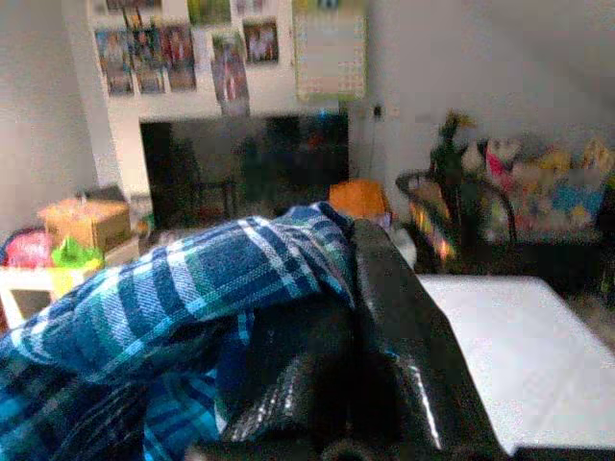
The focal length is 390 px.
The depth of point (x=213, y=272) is 6.4 centimetres.
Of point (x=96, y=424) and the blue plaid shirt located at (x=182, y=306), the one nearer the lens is the blue plaid shirt located at (x=182, y=306).
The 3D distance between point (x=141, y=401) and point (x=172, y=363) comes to 2.6 centimetres.
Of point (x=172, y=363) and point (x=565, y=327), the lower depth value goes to point (x=172, y=363).
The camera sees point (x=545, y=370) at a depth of 51.3 centimetres.
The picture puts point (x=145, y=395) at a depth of 8.8 centimetres.
